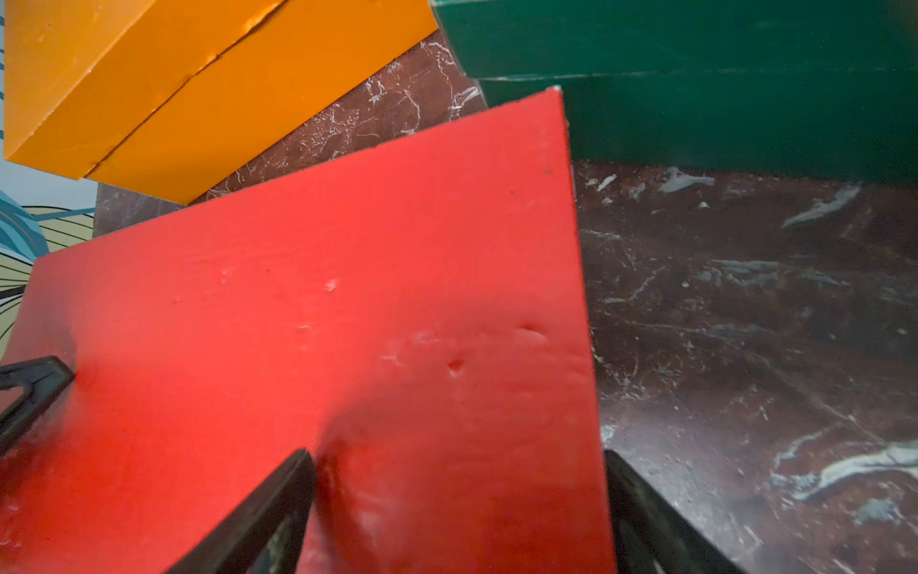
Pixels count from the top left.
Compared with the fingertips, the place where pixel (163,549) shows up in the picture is lower.
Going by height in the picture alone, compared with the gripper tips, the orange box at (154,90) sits higher.
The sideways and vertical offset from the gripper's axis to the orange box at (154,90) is 8 inches to the left and 4 inches up.
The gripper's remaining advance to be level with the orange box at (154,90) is 8 inches.
